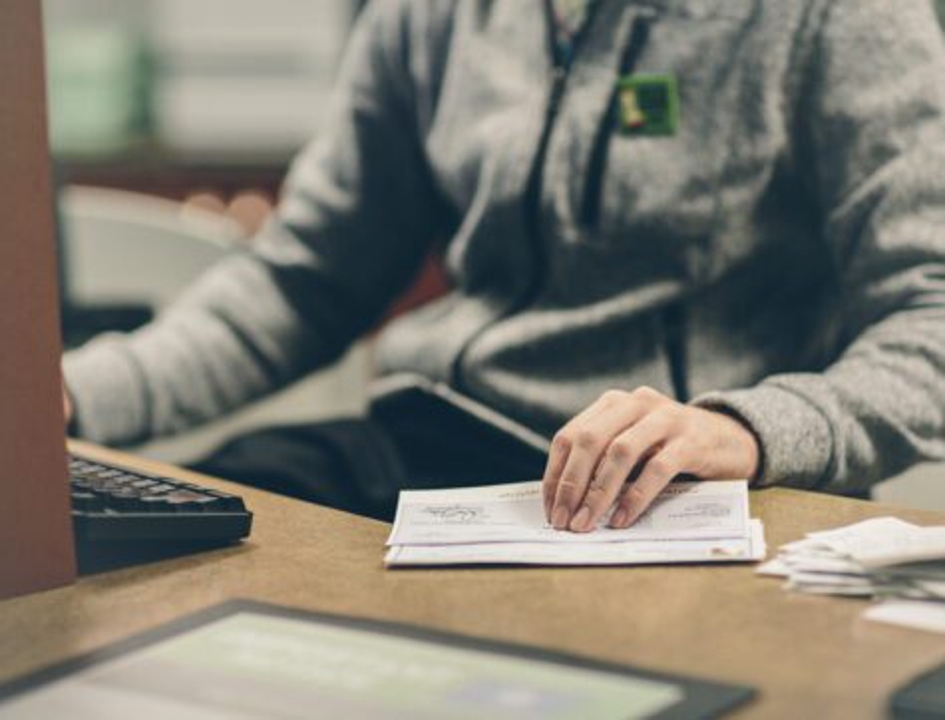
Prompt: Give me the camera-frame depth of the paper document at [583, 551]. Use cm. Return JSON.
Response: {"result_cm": 129.7}

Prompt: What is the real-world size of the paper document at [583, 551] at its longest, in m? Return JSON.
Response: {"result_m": 0.210}

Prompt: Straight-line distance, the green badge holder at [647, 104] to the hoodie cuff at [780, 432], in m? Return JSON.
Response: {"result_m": 0.393}

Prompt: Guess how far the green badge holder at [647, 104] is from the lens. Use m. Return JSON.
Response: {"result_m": 1.764}

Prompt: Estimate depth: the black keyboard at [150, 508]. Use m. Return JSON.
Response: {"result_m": 1.326}

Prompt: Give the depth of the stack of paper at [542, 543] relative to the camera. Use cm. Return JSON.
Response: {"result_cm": 131.1}

